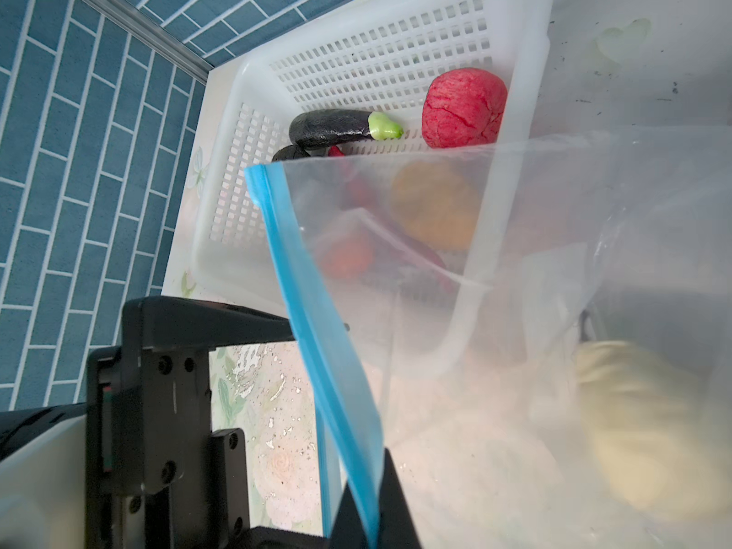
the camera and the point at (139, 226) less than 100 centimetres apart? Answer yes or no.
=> Yes.
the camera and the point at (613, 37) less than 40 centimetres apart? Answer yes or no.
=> Yes.
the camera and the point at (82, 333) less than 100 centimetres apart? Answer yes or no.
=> Yes.
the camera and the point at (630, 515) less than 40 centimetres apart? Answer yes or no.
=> Yes.
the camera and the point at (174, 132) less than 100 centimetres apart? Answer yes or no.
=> Yes.
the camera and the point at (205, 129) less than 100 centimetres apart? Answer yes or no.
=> Yes.
